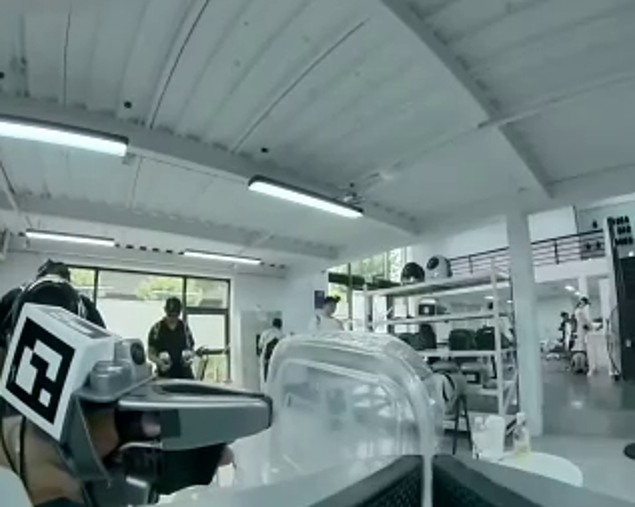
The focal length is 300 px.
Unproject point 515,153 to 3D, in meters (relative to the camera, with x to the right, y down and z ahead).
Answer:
(1.553, -0.907, 2.118)

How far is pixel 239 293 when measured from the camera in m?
5.837

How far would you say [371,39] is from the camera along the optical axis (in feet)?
5.397

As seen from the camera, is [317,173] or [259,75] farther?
[317,173]

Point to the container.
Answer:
[351,393]

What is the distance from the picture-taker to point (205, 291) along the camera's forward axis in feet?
19.927

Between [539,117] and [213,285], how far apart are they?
5.871 m

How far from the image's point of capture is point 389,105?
2167 mm

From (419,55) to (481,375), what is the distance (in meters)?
2.942

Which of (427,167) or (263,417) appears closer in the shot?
(263,417)

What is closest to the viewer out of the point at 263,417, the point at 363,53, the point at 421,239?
the point at 263,417

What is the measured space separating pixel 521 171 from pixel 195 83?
2.727m

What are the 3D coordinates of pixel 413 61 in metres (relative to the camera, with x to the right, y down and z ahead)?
(0.510, -1.227, 1.730)

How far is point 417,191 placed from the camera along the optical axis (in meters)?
3.419

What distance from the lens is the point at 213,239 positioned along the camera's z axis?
186.13 inches

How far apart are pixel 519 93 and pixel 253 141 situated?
2.183 metres

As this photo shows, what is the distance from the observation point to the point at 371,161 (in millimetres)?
2952

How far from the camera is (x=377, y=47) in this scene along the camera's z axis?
66.56 inches
